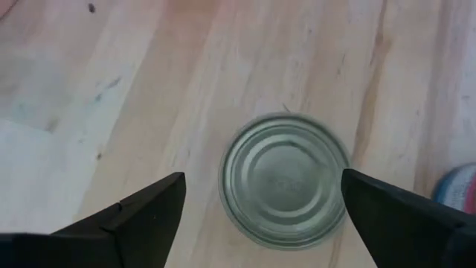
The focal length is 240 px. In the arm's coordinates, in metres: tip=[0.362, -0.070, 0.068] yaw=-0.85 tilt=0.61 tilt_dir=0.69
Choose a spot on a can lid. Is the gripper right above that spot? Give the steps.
Can lid: at (285, 162)
Going straight down, the gripper lands at: (252, 187)
Error right in the picture ≈ 0.025 m
Error up in the picture ≈ 0.018 m
Picture right, in the arm's axes = (cos(yaw), sin(yaw)) = (cos(-0.85), sin(-0.85)) = (0.660, -0.751)
Picture up, in the arm's axes = (-sin(yaw), cos(yaw)) = (0.751, 0.660)
Move = error right · picture right + error up · picture up = 0.025 · (0.660, -0.751) + 0.018 · (0.751, 0.660) = (0.030, -0.007) m
Target = tip + move = (0.362, -0.070) + (0.030, -0.007) = (0.392, -0.077) m
Distance to move = √(0.030² + (-0.007)²) = 0.031 m
Lined up (within 0.02 m)? 0.031 ≥ 0.02, so no
